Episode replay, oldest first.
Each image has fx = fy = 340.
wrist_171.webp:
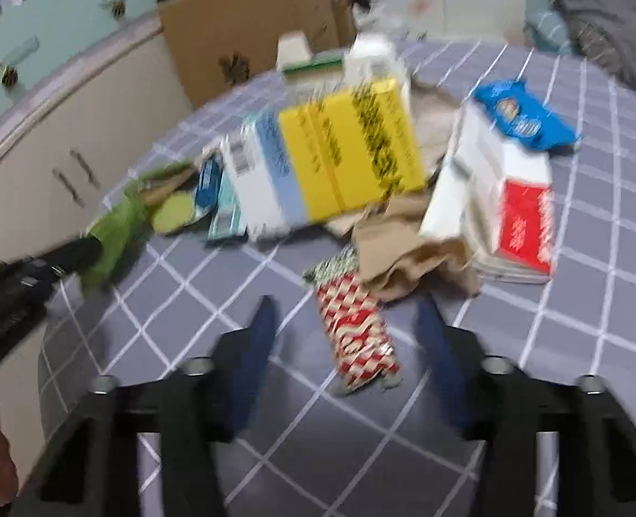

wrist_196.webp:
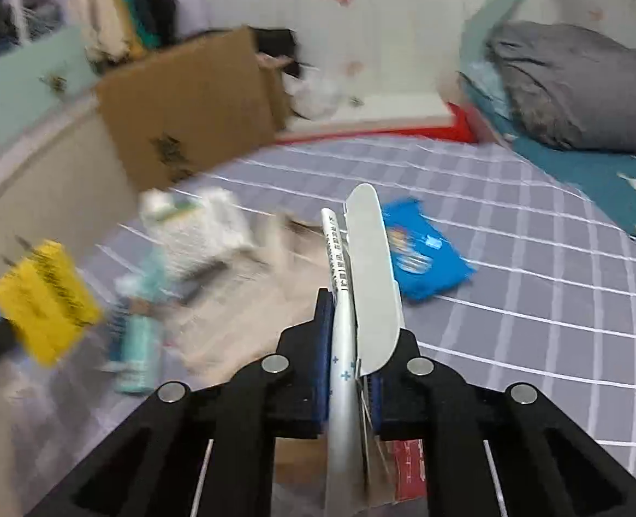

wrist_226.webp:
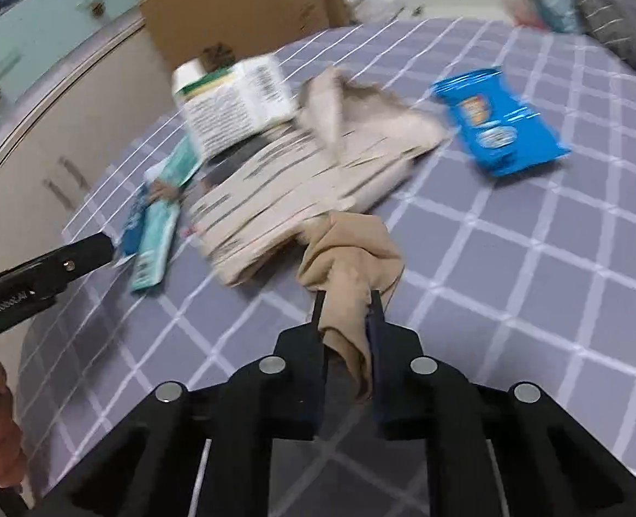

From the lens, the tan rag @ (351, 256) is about 118 millimeters away.
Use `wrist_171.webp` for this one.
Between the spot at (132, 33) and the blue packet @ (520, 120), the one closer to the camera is the blue packet @ (520, 120).
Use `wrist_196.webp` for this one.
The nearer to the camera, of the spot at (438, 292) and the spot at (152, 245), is the spot at (438, 292).
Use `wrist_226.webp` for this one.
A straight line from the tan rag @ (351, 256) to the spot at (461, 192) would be 72 millimeters long.
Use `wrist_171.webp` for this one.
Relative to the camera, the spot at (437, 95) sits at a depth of 212 millimeters.
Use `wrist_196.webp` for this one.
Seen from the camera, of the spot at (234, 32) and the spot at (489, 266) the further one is the spot at (234, 32).
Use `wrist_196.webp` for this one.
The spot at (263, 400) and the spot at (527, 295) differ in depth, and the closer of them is the spot at (263, 400).
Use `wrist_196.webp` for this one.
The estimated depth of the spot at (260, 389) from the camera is 74 millimeters.
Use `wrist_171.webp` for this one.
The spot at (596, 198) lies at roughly 146 millimeters from the camera.
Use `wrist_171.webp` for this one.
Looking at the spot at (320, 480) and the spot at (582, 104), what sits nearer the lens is the spot at (320, 480).
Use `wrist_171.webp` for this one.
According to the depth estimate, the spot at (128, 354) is 159 millimeters from the camera.
